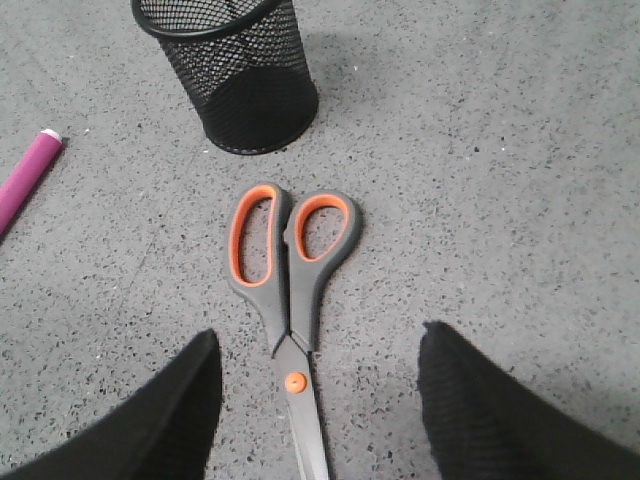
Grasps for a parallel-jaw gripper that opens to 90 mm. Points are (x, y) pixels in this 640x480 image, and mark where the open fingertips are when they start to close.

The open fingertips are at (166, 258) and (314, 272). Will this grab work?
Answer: No

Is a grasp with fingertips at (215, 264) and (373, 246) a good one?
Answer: Yes

